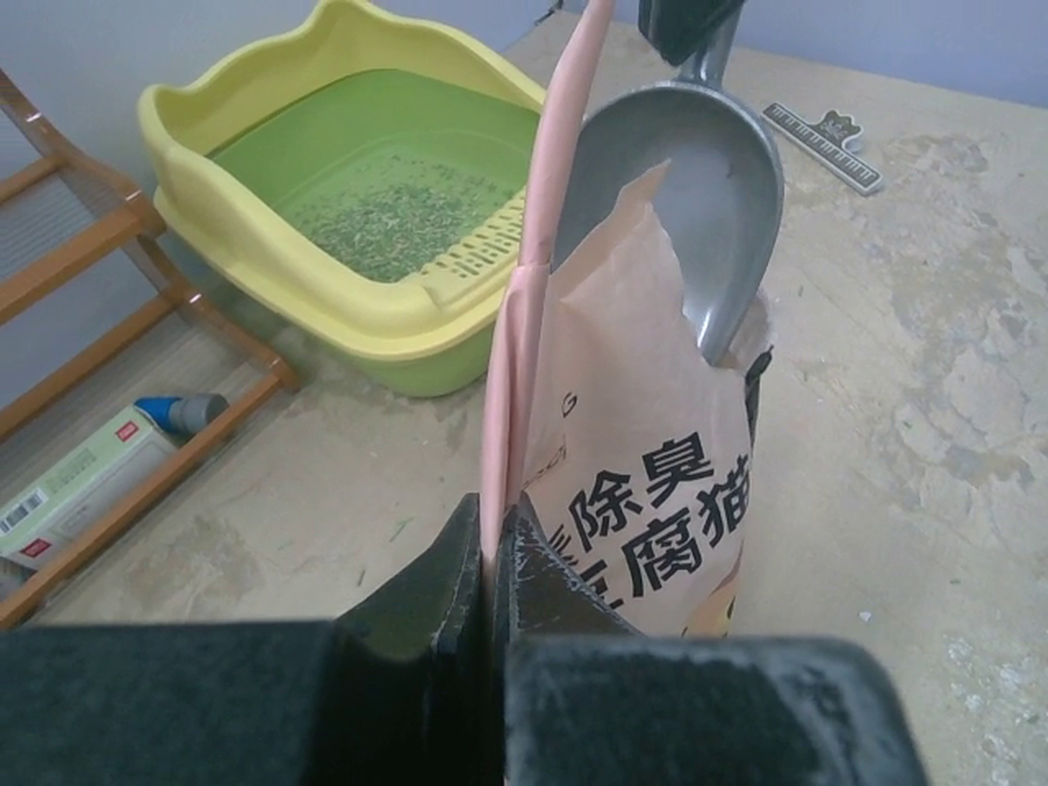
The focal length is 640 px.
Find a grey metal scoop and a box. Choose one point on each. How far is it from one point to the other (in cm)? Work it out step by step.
Grey metal scoop: pixel (718, 203), depth ≈ 21.4 cm
Box: pixel (125, 451), depth ≈ 41.6 cm
Difference in the image plane ≈ 34.6 cm
Depth difference = 41.6 − 21.4 = 20.2 cm
Straight-line distance = √(difference in the image plane² + depth difference²) = √(34.6² + 20.2²) = 40.1 cm
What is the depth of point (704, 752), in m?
0.030
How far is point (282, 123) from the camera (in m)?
0.600
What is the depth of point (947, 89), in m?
0.614
